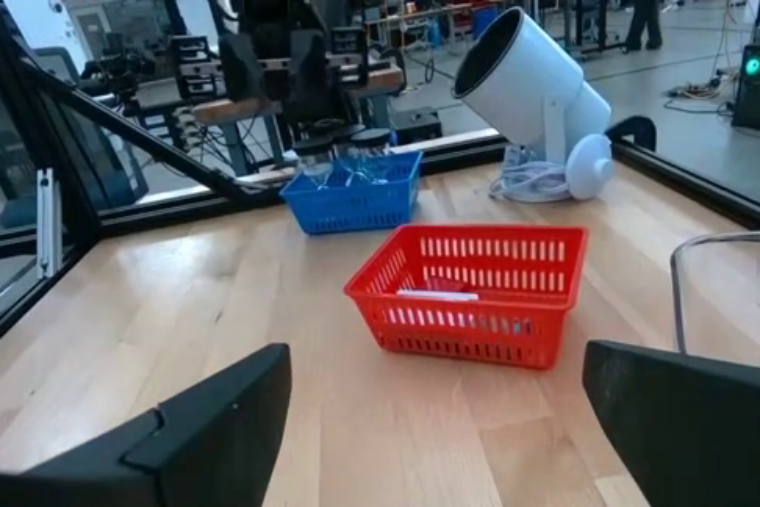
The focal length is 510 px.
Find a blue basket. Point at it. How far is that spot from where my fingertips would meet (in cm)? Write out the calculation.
Where the fingertips would meet: at (446, 366), depth ≈ 10.9 cm
Blue basket: at (362, 205), depth ≈ 56.2 cm
Ahead = object depth - fingertip depth = 56.2 - 10.9 = 45.3 cm
Right of the fingertips ≈ -4.9 cm
Down from the fingertips ≈ -9.9 cm
Straight-line distance = √(ahead² + right² + down²) = √(45.3² + (-4.9)² + (-9.9)²) = 46.6 cm
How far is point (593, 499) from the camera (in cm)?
24.7
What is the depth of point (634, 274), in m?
0.413
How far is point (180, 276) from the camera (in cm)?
55.7
